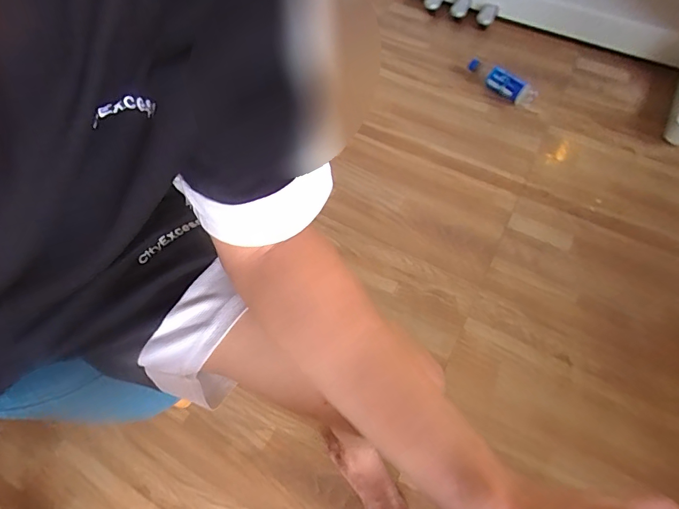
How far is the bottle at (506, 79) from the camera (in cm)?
119.0
